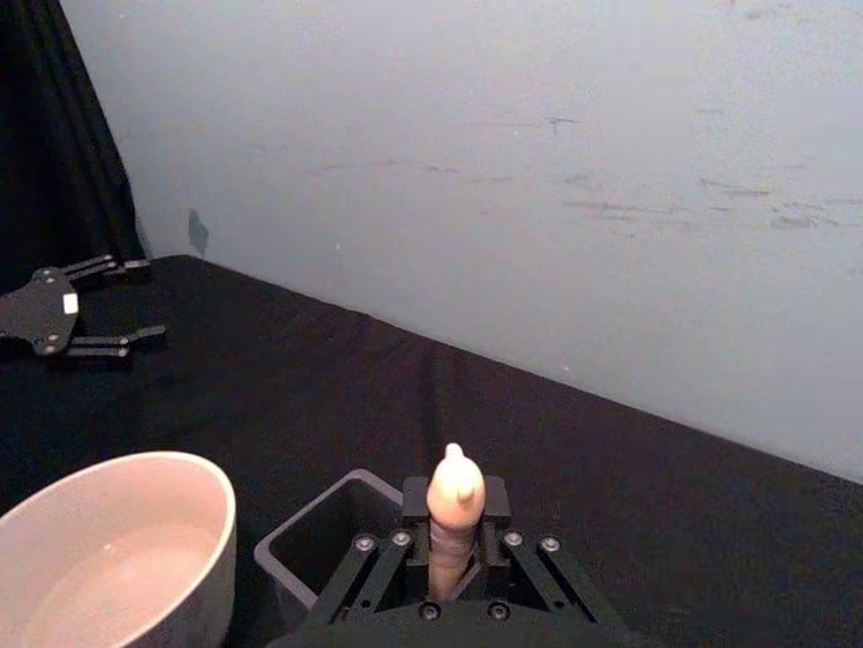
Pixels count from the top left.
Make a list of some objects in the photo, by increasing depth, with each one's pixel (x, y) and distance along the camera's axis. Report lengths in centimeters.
1. dark gray plastic bin: [301, 555]; 20.9 cm
2. pink bowl: [138, 551]; 31.3 cm
3. black curtain: [65, 193]; 85.9 cm

